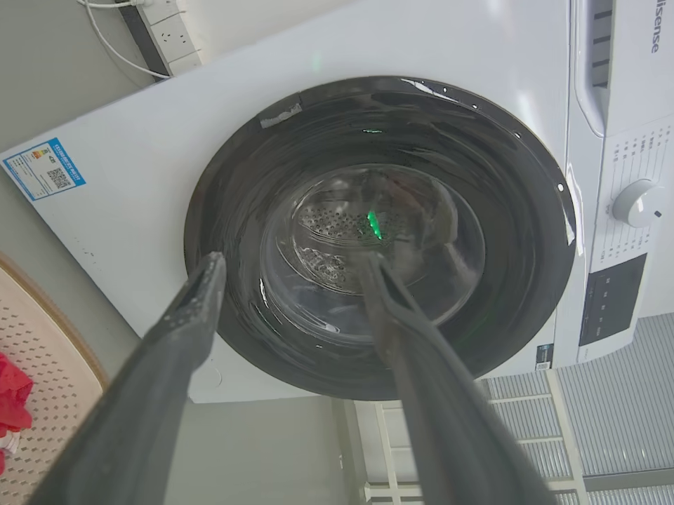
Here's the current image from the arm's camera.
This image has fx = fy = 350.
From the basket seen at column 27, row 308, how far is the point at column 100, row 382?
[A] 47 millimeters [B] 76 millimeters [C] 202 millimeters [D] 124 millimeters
D

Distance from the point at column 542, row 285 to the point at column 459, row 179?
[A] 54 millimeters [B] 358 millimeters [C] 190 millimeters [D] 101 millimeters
C

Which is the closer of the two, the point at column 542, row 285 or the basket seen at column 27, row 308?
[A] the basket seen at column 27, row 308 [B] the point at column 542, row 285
A

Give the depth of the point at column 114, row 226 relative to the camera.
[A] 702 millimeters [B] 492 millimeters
B

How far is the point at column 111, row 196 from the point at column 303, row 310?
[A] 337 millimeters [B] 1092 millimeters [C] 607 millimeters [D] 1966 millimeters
A

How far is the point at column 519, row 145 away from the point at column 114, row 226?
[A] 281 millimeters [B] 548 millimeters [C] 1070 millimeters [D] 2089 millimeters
B

